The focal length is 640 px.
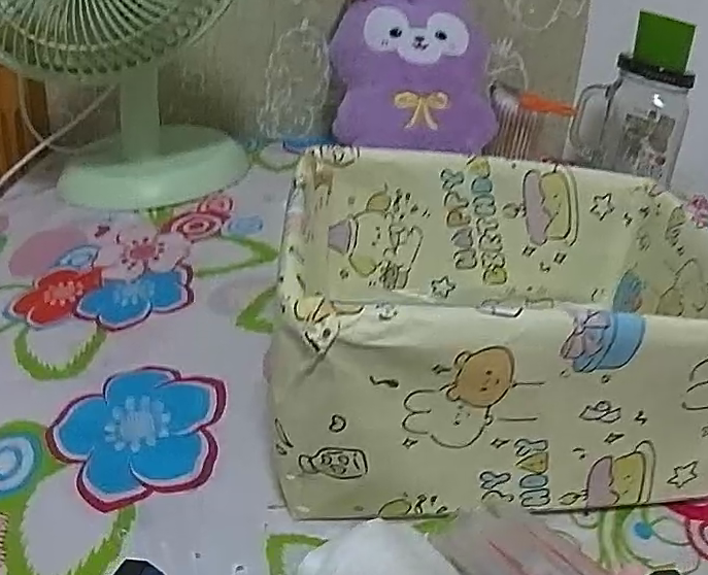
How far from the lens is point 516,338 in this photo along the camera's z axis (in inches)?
7.34

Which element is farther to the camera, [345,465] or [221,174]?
[221,174]

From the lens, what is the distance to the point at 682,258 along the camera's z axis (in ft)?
0.932

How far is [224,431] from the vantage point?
10.99 inches

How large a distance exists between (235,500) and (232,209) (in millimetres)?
293

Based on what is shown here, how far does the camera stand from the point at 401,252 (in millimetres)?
337

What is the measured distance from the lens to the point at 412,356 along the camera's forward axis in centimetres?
18.7

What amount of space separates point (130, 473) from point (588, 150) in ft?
1.625

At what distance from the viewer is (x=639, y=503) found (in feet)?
0.784

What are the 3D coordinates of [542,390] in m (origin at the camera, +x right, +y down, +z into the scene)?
(0.062, 0.033, 0.199)

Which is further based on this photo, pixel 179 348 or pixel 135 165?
pixel 135 165

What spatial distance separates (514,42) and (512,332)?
0.522 meters

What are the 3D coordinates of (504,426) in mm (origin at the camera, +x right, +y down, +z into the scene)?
(51, 46, 207)

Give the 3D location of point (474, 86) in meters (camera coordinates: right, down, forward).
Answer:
(0.103, -0.181, 0.535)

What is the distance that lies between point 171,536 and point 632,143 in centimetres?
49.3

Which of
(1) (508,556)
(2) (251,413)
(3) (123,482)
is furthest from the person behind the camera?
(2) (251,413)

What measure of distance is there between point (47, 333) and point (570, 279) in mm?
303

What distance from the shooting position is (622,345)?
192mm

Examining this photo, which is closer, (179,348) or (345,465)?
(345,465)

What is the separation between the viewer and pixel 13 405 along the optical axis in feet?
0.937

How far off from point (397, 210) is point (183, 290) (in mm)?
145

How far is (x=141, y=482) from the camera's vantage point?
0.249 metres

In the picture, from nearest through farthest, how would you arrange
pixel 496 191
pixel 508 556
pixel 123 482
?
pixel 508 556 < pixel 123 482 < pixel 496 191
